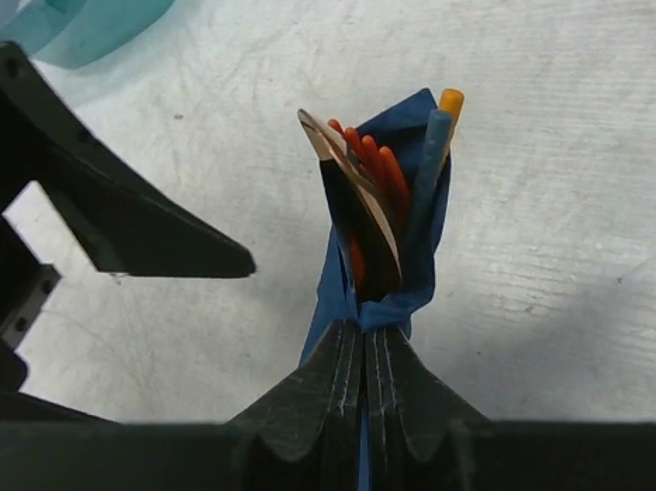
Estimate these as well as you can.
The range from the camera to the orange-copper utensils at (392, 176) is 0.132 m.
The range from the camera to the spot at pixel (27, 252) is 0.240 m.
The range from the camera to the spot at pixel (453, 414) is 0.080 m.
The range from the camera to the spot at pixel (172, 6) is 0.458 m.
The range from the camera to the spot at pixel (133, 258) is 0.242 m.
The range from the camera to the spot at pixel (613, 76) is 0.222 m.
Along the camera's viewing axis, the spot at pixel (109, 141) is 0.468 m out.
